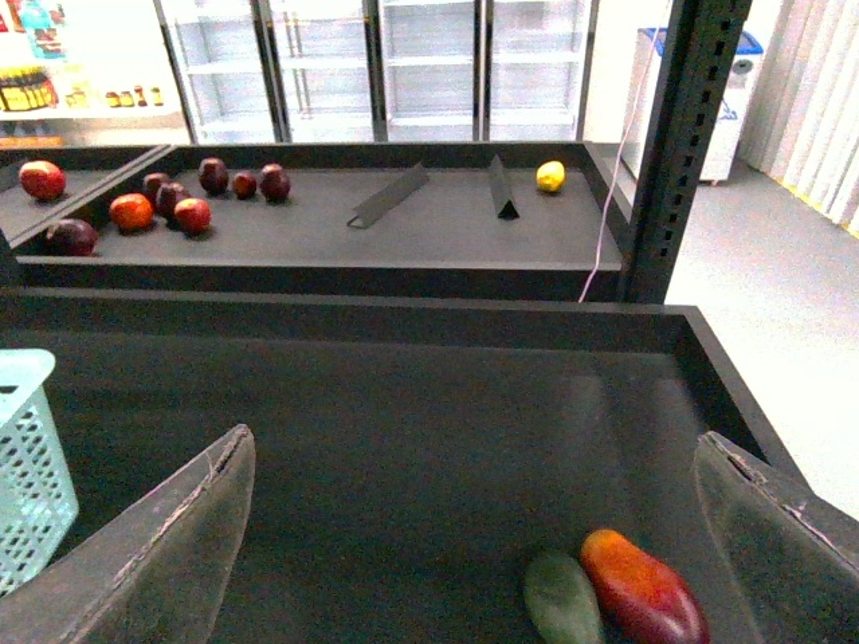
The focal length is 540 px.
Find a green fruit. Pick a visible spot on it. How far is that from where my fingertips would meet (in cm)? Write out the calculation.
Where the fingertips would meet: at (471, 448), depth ≈ 10.0 cm
Green fruit: at (561, 604), depth ≈ 43.1 cm
Forward = object depth − fingertip depth = 43.1 − 10.0 = 33.1 cm
Right of the fingertips ≈ 9.9 cm
Down from the fingertips ≈ 20.2 cm
Distance = √(forward² + right² + down²) = √(33.1² + 9.9² + 20.2²) = 40.0 cm
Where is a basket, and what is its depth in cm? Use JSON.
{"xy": [36, 493], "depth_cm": 49.3}
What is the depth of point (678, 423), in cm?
67.1
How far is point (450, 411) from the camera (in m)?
0.696
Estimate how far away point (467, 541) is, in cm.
53.4
